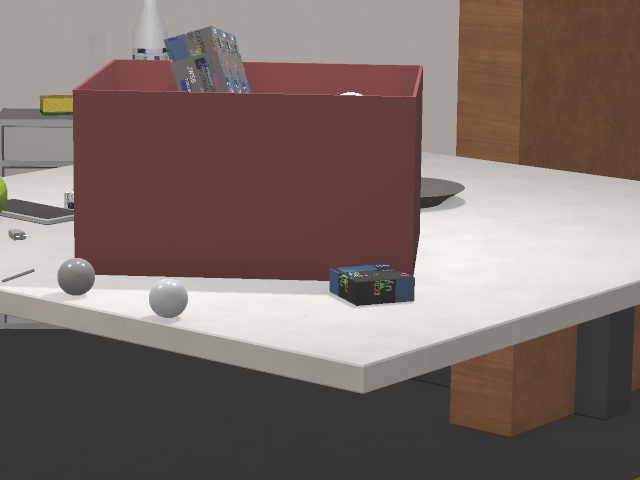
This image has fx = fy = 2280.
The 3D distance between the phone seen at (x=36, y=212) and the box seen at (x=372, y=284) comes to sixty-six centimetres.
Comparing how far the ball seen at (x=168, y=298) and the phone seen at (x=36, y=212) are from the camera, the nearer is the ball.
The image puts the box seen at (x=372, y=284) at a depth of two hundred fifty-six centimetres.
